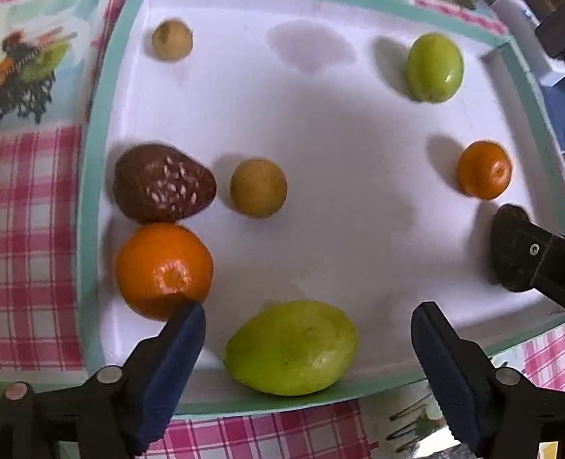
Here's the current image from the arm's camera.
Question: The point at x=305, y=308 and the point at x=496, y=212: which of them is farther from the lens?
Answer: the point at x=496, y=212

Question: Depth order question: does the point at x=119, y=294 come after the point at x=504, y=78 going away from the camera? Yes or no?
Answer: no

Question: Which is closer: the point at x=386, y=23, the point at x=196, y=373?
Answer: the point at x=196, y=373

